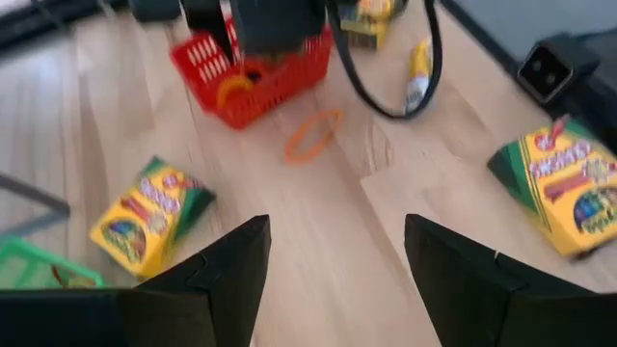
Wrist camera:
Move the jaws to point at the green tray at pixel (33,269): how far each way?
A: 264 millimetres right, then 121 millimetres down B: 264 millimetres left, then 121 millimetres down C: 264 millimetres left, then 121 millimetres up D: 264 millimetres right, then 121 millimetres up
B
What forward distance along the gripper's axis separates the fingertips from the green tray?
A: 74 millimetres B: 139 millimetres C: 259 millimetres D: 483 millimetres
B
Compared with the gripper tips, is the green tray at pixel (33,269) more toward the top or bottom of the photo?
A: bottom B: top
A
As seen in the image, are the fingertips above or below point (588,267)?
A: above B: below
A
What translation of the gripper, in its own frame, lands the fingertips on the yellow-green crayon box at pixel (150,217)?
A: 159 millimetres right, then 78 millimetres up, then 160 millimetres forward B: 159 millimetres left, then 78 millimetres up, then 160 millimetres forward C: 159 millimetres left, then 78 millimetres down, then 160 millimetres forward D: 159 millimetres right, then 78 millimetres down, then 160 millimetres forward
C
